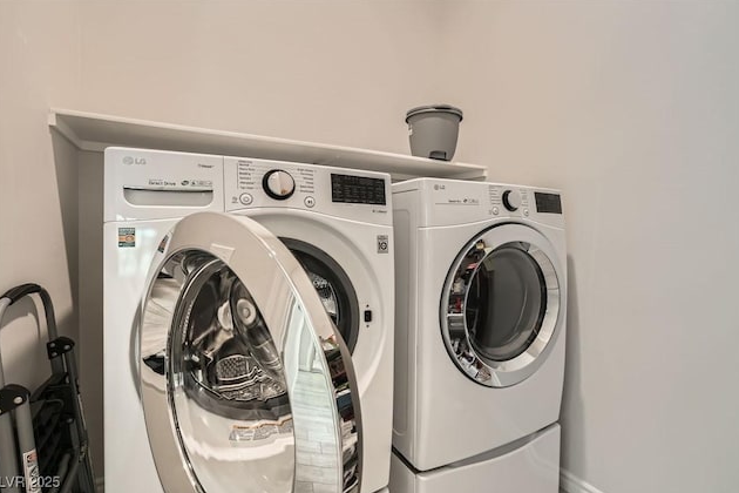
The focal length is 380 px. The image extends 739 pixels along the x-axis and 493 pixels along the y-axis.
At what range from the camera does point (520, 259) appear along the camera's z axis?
3.93 ft

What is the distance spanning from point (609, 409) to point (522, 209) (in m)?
0.70

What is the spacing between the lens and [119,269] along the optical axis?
74 cm

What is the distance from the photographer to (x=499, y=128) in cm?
164

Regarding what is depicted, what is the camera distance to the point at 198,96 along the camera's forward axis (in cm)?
143

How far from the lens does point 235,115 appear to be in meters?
1.50

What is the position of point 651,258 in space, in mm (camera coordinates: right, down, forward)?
(820, 36, 1104)

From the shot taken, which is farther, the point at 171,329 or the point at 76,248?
the point at 76,248

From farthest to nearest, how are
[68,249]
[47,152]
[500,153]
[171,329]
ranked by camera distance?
[500,153] → [68,249] → [47,152] → [171,329]

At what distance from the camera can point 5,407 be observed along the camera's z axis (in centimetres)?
62

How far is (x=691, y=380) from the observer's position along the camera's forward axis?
103 cm

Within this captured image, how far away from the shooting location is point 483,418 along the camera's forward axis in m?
1.08

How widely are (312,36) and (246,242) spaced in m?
1.50

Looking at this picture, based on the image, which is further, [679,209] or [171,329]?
[679,209]

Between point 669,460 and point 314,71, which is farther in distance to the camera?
point 314,71

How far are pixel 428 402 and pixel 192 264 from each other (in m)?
0.68

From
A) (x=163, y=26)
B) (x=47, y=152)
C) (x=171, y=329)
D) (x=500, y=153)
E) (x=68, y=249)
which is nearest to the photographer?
(x=171, y=329)

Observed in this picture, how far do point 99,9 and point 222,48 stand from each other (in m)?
0.39

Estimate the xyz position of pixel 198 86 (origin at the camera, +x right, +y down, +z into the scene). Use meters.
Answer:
(-0.64, -0.60, 1.43)

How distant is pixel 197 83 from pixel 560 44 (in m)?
1.34

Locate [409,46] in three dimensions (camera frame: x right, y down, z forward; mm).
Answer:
(205, -1013, 1924)

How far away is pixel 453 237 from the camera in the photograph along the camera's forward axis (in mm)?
1025

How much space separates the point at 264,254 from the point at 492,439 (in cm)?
97
